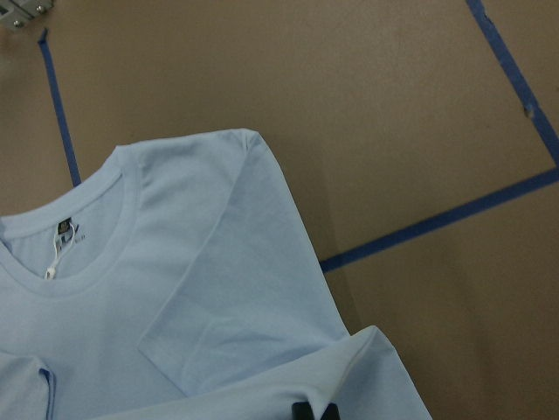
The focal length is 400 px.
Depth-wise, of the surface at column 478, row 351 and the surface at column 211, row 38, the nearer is the surface at column 478, row 351.
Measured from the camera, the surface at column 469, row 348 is 290 mm away.
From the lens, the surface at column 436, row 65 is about 326 mm away.
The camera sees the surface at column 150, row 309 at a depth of 363 mm.
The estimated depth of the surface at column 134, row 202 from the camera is 385 mm.
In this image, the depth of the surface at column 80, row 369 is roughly 374 mm.
